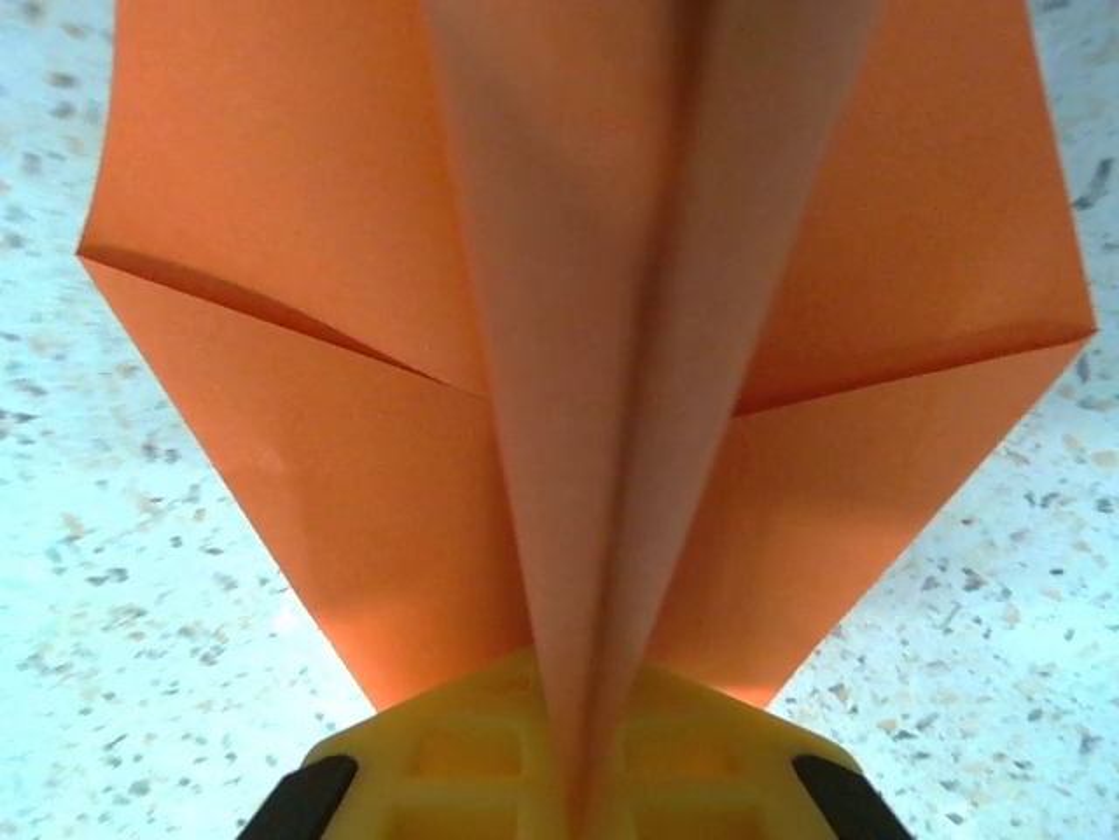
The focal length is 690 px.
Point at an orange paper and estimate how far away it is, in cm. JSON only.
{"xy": [324, 175], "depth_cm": 7.0}
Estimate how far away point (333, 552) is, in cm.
8.1
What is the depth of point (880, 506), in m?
0.080
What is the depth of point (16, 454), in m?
0.099
